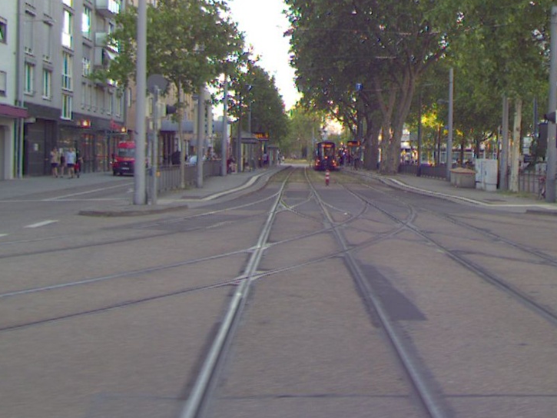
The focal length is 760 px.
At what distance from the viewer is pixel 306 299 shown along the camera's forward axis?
27.3ft

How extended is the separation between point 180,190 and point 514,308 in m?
21.1

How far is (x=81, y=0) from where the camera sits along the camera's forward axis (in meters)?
57.3

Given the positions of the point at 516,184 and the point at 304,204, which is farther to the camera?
the point at 516,184

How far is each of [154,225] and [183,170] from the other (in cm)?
1985

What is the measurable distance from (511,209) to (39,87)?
3487cm

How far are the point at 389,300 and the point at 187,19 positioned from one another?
71.0 feet

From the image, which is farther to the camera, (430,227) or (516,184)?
(516,184)

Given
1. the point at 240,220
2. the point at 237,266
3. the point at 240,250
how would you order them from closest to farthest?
the point at 237,266 < the point at 240,250 < the point at 240,220

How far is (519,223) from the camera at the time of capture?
17795mm

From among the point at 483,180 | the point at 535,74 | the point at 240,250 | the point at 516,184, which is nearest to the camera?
the point at 240,250

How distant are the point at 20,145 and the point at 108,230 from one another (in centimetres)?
3114

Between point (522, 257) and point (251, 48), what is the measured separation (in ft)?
155

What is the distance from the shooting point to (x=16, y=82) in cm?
4447

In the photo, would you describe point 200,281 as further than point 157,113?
No

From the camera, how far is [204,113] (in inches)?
1453

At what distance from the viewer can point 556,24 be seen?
88.2ft

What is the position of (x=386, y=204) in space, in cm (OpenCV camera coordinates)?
(347, -17, 2406)

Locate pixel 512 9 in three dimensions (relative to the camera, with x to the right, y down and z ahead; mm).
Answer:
(8460, -6907, 26298)

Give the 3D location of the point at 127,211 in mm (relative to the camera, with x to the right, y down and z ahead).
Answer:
(-3689, 41, 19201)

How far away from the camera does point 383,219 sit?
18398 mm

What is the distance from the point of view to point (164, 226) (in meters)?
16.0

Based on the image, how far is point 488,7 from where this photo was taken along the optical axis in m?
28.3
